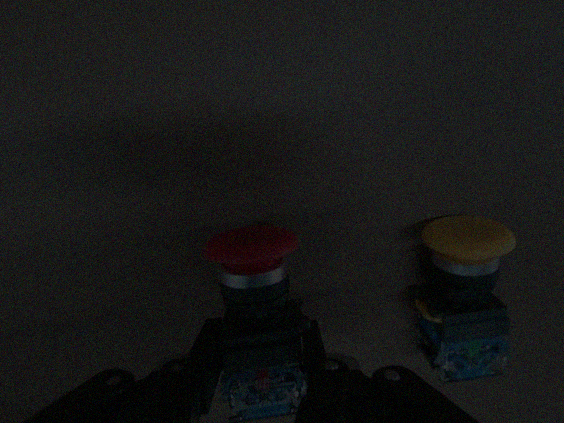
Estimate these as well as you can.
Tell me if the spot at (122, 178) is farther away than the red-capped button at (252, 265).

Yes

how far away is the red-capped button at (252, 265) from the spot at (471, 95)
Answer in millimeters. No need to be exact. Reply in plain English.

About 127 mm apart.

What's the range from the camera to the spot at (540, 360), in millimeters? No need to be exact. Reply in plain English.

Approximately 205 mm.

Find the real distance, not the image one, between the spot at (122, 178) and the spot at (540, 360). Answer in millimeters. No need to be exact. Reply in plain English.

Best guess: 258 mm.

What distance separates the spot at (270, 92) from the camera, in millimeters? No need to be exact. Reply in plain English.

151 mm.

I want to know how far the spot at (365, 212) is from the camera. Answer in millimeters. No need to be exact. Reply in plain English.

That's 170 mm.

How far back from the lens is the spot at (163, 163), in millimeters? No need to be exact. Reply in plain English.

That's 156 mm.

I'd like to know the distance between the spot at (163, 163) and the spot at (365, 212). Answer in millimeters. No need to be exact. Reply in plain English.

About 99 mm apart.

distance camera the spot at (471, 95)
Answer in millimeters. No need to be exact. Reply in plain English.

158 mm.

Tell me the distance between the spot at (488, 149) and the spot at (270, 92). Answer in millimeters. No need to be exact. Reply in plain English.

They're about 109 mm apart.

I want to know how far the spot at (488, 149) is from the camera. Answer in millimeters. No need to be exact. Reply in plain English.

Roughly 166 mm.

